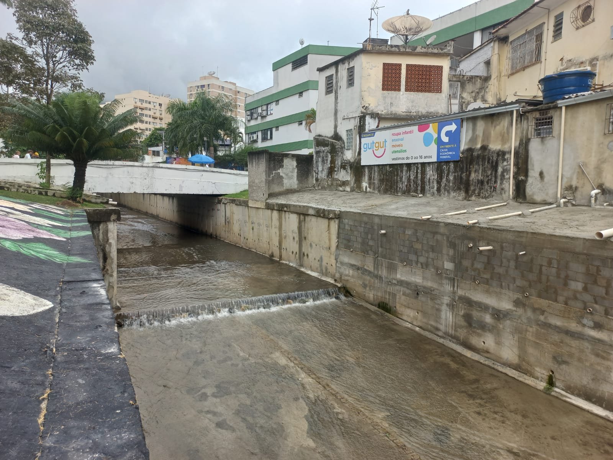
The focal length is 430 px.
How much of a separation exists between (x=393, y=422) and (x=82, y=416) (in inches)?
246

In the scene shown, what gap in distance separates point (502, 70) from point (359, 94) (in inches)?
253

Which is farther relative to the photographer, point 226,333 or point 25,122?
point 25,122

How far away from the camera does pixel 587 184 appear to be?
368 inches

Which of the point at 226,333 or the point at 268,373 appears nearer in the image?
the point at 268,373

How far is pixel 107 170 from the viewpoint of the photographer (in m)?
22.1

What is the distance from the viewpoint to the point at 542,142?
33.7 feet

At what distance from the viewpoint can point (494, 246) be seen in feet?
28.7

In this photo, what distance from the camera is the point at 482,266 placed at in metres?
9.05

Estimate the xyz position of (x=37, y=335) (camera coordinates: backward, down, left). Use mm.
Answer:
(-2613, 643, 1645)

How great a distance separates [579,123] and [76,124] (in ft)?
51.6

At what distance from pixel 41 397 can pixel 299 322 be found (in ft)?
31.6

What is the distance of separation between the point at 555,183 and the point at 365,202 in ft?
21.5

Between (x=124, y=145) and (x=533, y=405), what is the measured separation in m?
16.2

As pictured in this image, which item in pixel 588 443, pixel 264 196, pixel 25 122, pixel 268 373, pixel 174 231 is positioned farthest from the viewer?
pixel 174 231

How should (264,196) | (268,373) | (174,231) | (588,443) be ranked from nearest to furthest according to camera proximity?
(588,443)
(268,373)
(264,196)
(174,231)

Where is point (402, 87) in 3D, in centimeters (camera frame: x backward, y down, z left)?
(-1845, -616, -414)

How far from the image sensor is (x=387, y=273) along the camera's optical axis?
11953 mm

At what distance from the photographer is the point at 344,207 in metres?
15.0

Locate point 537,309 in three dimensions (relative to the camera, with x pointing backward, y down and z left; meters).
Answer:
(-7.90, 1.46, -4.26)

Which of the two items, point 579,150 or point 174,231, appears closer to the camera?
point 579,150

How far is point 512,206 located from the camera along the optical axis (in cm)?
1073

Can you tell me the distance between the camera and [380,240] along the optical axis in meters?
12.2
